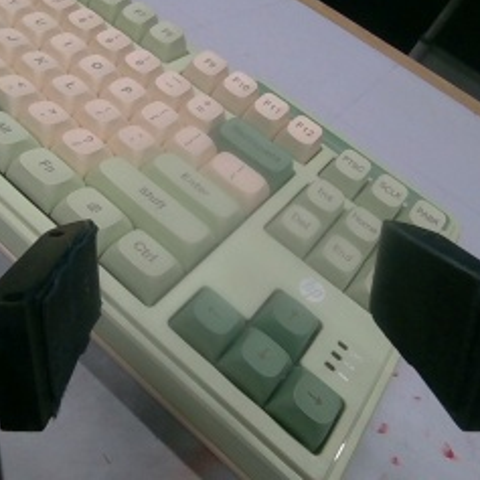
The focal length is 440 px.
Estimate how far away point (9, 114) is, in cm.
16.7
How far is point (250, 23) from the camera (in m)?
0.353
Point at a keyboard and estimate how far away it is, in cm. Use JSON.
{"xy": [49, 98], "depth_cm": 17.9}
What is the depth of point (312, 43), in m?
0.363
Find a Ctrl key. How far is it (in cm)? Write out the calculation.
Position in the image: (138, 262)
Opposite edges: (119, 241), (168, 290)
Size in pixels = √((168 - 119)² + (290 - 241)²) = 69 px
Actual size ≈ 2.2 cm
Distance = focal length × actual size / size in pixels = 440 × 2.2 / 69 = 14.0 cm
